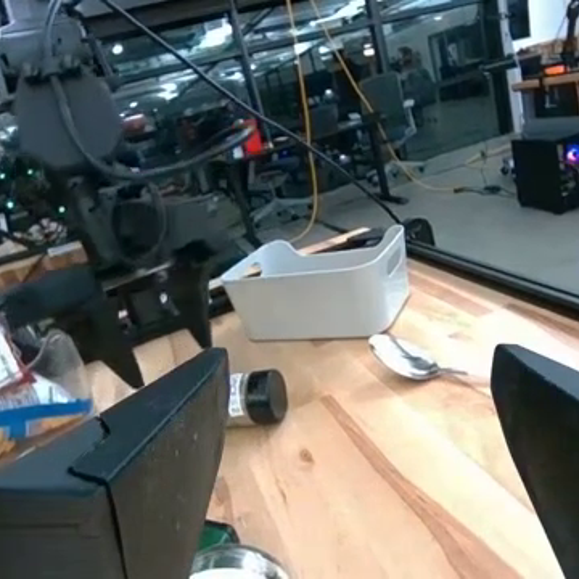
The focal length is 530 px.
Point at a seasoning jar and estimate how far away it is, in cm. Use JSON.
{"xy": [258, 401], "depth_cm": 42.8}
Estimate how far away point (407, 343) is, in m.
0.48
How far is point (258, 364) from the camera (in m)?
0.56
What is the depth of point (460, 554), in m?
0.28
